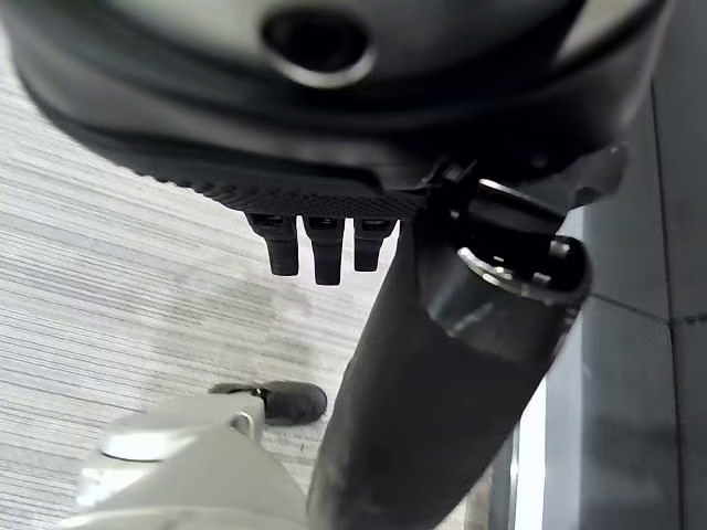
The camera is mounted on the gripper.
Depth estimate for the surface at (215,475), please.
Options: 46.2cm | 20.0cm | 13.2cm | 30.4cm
20.0cm
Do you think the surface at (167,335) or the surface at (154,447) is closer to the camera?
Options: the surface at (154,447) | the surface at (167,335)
the surface at (154,447)
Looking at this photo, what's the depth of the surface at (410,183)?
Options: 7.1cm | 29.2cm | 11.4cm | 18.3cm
7.1cm
